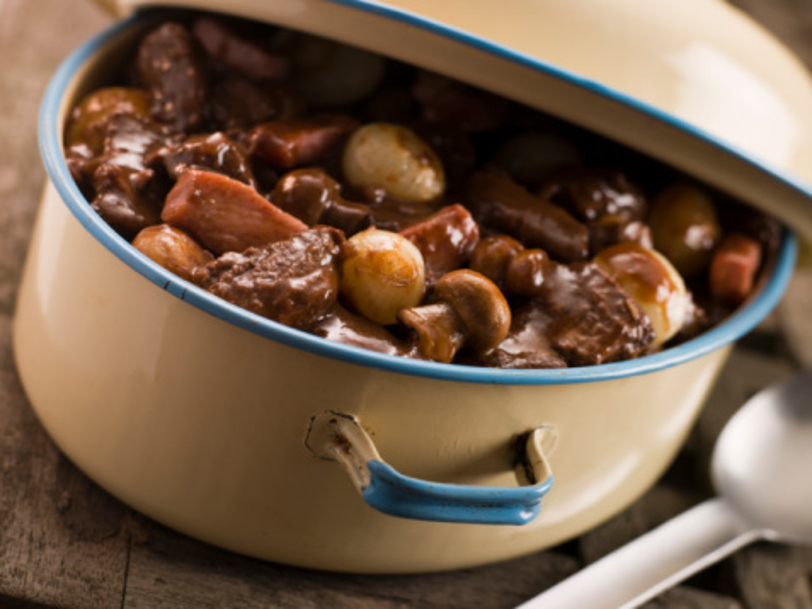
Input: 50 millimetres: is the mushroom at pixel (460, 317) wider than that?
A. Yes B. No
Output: B.
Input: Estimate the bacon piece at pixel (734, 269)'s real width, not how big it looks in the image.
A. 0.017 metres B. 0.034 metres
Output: A.
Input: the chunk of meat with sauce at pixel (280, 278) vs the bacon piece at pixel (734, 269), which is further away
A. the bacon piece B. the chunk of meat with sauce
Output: A.
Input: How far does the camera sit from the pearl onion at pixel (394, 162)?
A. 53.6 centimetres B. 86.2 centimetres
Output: A.
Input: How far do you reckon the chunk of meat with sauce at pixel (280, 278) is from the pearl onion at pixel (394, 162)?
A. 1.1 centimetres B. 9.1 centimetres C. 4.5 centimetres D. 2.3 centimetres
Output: B.
